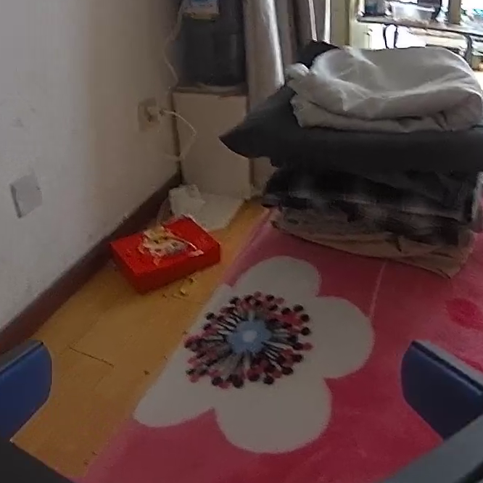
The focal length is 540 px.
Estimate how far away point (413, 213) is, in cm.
56.6
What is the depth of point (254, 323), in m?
0.55
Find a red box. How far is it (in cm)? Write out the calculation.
Position in the image: (163, 261)
Opposite edges: (120, 270), (210, 234)
Apparent span = sqrt((210 - 120)**2 + (270 - 234)**2) = 97 px
Physical span ~ 27.1 cm
Depth = focal length * physical span / apparent span = 540 * 27.1 / 97 = 150.9 cm
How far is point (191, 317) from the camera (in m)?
1.31
